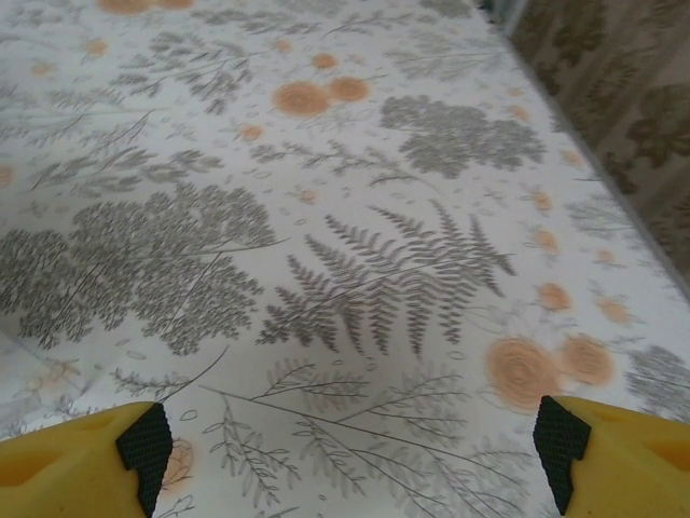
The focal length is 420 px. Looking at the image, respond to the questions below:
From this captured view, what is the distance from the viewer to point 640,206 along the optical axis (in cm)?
36.4

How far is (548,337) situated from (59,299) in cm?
25.6

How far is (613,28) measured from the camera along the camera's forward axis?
372 millimetres

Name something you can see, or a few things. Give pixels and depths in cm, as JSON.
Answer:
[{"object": "patterned wall", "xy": [604, 65], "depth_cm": 38.4}]

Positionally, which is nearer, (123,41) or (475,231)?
(475,231)

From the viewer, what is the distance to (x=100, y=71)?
0.296m

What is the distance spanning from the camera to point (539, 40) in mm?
461

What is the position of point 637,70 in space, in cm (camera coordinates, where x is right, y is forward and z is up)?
(24.6, 35.4, 16.0)

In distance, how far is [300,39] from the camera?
1.170ft

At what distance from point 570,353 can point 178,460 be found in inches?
8.08

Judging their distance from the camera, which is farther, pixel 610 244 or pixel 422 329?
pixel 610 244

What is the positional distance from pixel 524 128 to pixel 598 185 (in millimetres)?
71

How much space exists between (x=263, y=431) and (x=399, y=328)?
8.5 cm

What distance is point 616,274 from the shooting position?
0.880ft

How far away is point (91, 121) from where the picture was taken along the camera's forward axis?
0.269 m

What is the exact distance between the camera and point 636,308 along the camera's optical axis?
0.256 meters

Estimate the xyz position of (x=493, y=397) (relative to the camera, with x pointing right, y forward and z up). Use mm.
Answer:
(73, 211, -70)

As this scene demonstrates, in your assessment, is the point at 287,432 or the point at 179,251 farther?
the point at 179,251
